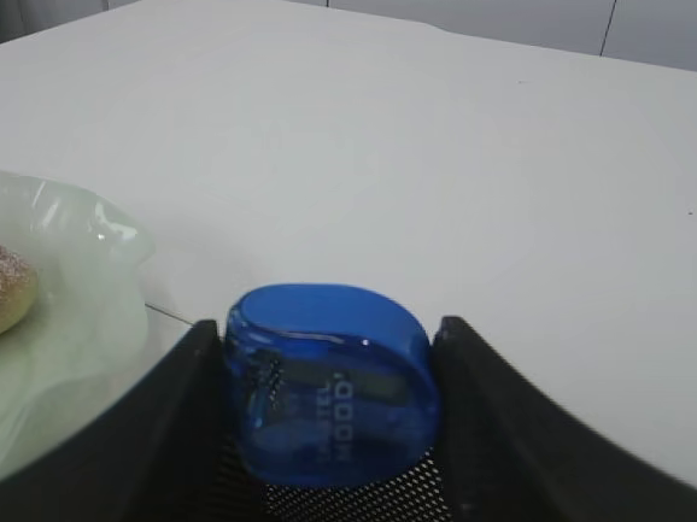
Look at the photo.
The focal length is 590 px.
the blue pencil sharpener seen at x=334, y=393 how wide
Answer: approx. 3.7 centimeters
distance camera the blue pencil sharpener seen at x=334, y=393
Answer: approx. 10.5 centimeters
